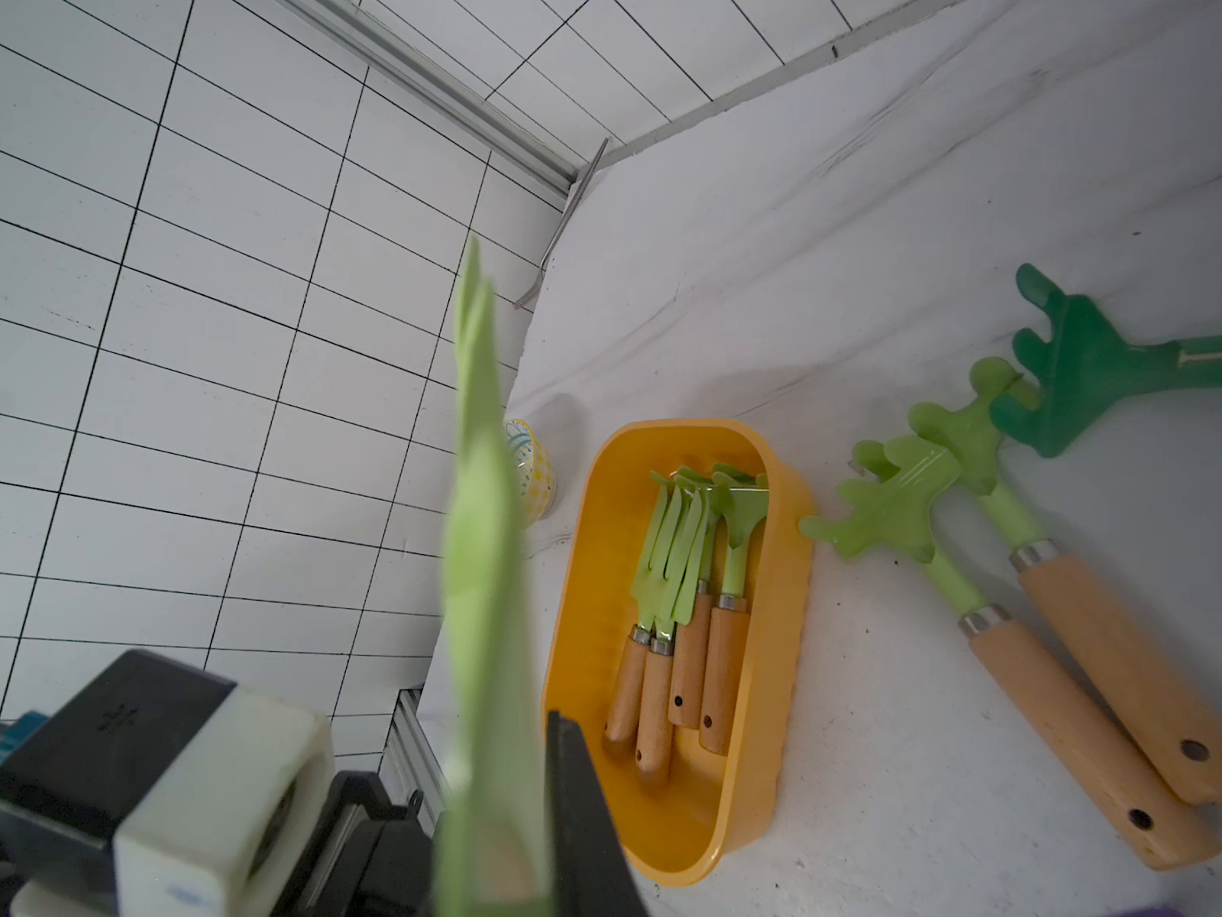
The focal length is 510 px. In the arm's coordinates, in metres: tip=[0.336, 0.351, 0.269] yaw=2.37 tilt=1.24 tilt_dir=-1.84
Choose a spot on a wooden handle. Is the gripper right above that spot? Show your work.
Wooden handle: at (1116, 769)
Where the gripper would land: (1006, 767)
Gap right in the image ≈ 0.037 m
Gap up in the image ≈ 0.000 m
Image right, in the arm's axes = (cos(yaw), sin(yaw)) = (cos(2.37), sin(2.37)) = (-0.717, 0.697)
Image up, in the arm's axes = (-sin(yaw), cos(yaw)) = (-0.697, -0.717)
Move = gap right × image right + gap up × image up = 0.037 × (-0.717, 0.697) + 0.000 × (-0.697, -0.717) = (-0.027, 0.026) m
New position = tip + move = (0.336, 0.351) + (-0.027, 0.026) = (0.309, 0.377) m
Distance to move = √((-0.027)² + 0.026²) = 0.037 m
Lined up (within 0.02 m)? 0.037 ≥ 0.02, so no
